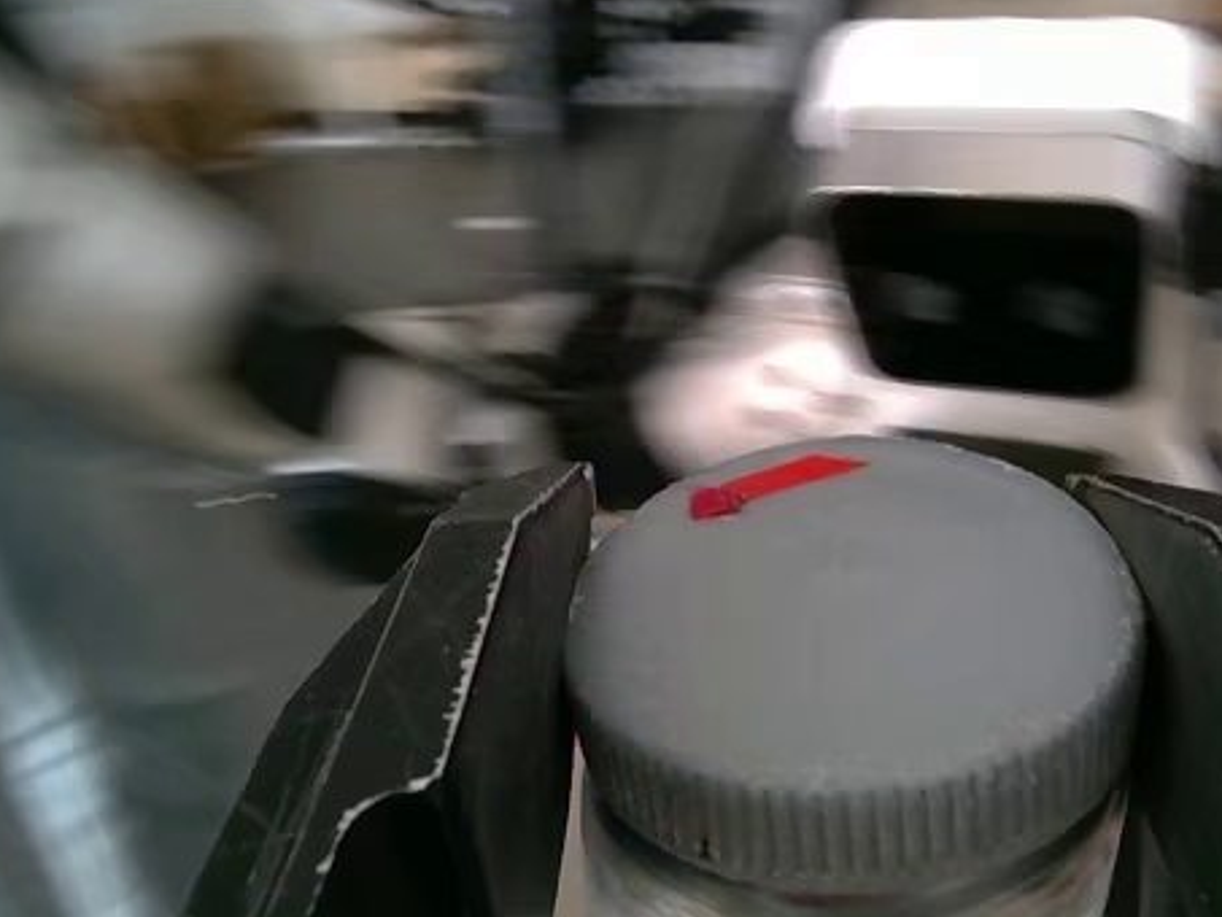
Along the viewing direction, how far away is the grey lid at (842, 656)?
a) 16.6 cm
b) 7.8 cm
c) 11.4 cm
b)
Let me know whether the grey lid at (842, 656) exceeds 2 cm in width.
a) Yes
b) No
a)
